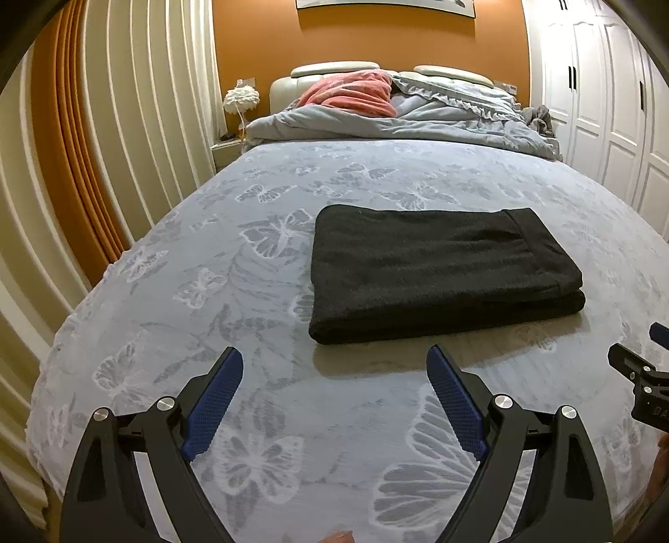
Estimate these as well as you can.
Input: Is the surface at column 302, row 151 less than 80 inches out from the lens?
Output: yes
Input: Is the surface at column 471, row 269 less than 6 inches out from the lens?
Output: no
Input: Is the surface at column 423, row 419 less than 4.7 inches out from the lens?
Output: no
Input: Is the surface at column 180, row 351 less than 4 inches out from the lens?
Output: no
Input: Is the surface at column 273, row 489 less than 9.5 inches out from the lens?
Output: yes
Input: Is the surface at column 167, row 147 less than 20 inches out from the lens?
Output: no
